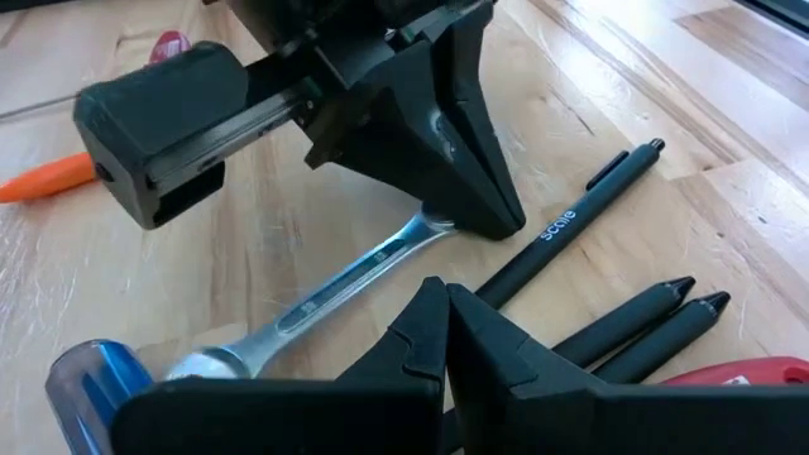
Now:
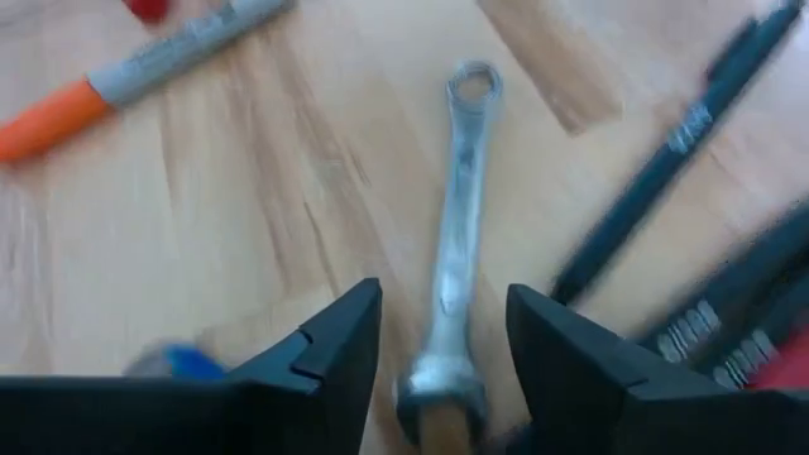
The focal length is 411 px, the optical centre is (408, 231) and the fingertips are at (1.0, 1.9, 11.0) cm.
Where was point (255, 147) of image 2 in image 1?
[219, 208]
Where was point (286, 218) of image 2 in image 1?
[228, 264]
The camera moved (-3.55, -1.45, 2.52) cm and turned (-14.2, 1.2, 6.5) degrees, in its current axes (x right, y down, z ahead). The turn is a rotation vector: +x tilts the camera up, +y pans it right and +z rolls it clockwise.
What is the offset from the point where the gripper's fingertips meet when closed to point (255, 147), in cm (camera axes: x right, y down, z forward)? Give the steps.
In image 1: (219, 208)
Lens distortion: small
Corrected for the turn = (219, 208) rotated by (14.2, -1.2, -6.5) degrees = (193, 125)
Parallax in x = 193 - 255 = -62 px
Pixels from centre = 193 - 408 = -215 px
Depth = (focal length · move right - pixels from centre · move ahead) / parallax = (411 · (-3.55) - (-215) · 2.52) / (-62) = (-1459.05 - (-541.8)) / (-62) = -917.25 / (-62) = 14.8 cm
Right of the camera = (x - centre x) · depth / focal length = (255 - 408) · 14.8 / 411 = -5.5 cm
Down from the camera = (y - centre y) · depth / focal length = (147 - 231) · 14.8 / 411 = -3.0 cm
From the fingertips = (right, down, depth) - fingertips = (-5.5, -3.0, 14.8) - (1.0, 1.9, 11.0) = (-6.5, -4.9, 3.8) cm
If I closed now, would that point be between the fingertips? no
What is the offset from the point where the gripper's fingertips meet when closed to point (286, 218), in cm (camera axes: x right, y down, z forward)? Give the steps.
In image 1: (228, 264)
Lens distortion: small
Corrected for the turn = (228, 264) rotated by (14.2, -1.2, -6.5) degrees = (216, 183)
Parallax in x = 216 - 286 = -70 px
Pixels from centre = 216 - 408 = -192 px
Depth = (focal length · move right - pixels from centre · move ahead) / parallax = (411 · (-3.55) - (-192) · 2.52) / (-70) = (-1459.05 - (-483.84)) / (-70) = -975.21 / (-70) = 13.9 cm
Right of the camera = (x - centre x) · depth / focal length = (286 - 408) · 13.9 / 411 = -4.1 cm
Down from the camera = (y - centre y) · depth / focal length = (218 - 231) · 13.9 / 411 = -0.4 cm
From the fingertips = (right, down, depth) - fingertips = (-4.1, -0.4, 13.9) - (1.0, 1.9, 11.0) = (-5.1, -2.3, 2.9) cm
If I closed now, would that point be between the fingertips? no
